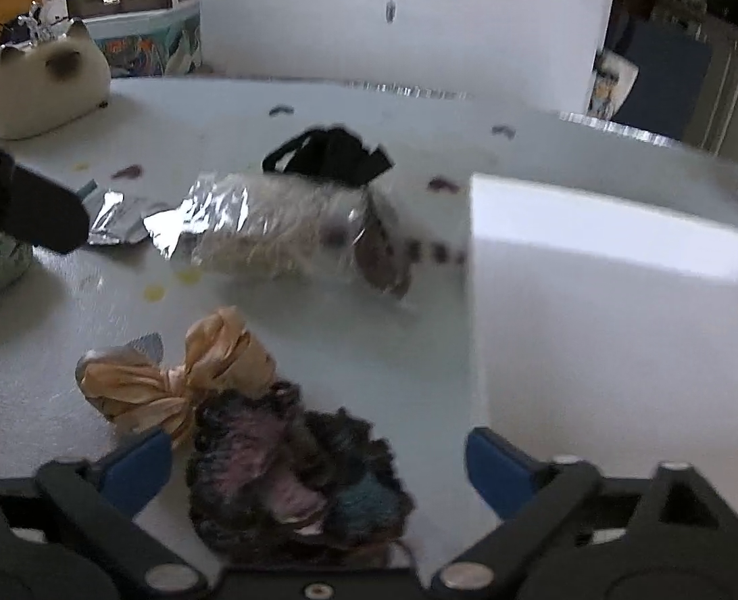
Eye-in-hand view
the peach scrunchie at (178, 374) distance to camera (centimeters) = 23
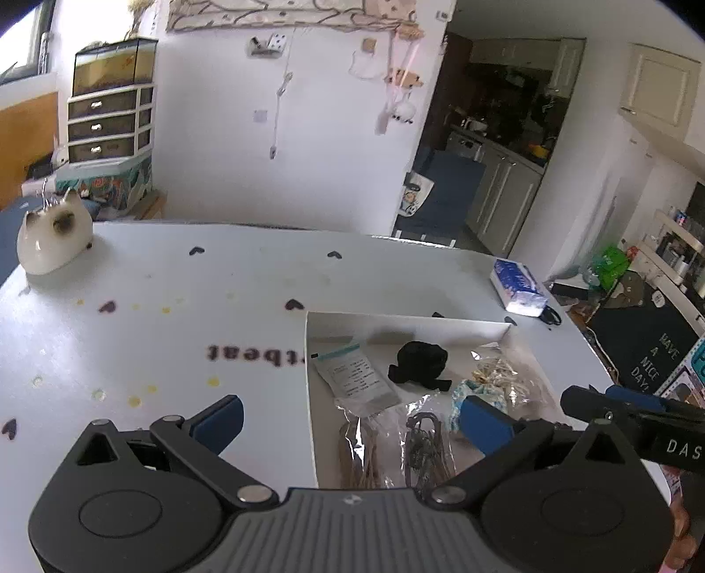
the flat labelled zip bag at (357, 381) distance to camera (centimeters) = 39
